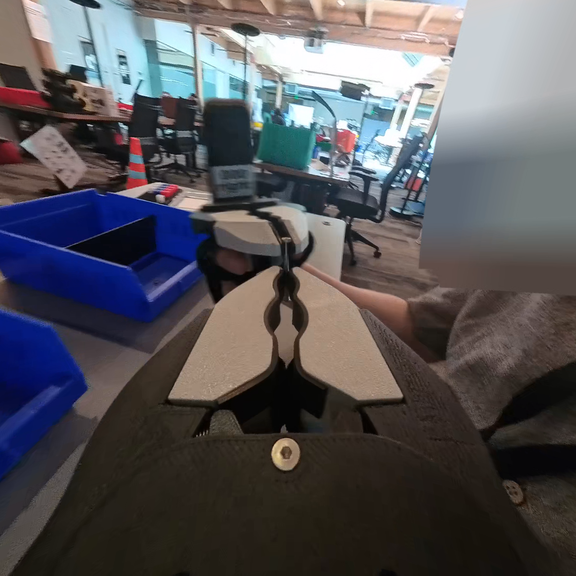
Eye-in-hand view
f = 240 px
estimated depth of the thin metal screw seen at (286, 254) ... 128 mm
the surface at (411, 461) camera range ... 48 mm
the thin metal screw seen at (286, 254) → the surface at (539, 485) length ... 210 mm
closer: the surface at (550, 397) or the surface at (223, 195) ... the surface at (550, 397)
